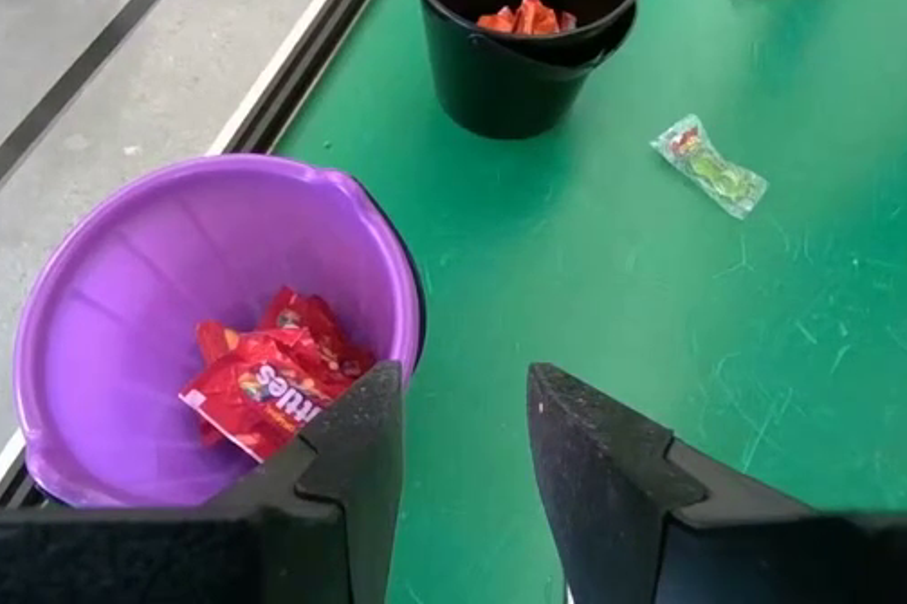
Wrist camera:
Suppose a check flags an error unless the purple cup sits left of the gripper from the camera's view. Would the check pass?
yes
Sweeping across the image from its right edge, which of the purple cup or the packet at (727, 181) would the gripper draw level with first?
the packet
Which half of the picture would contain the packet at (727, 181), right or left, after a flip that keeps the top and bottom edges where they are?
left
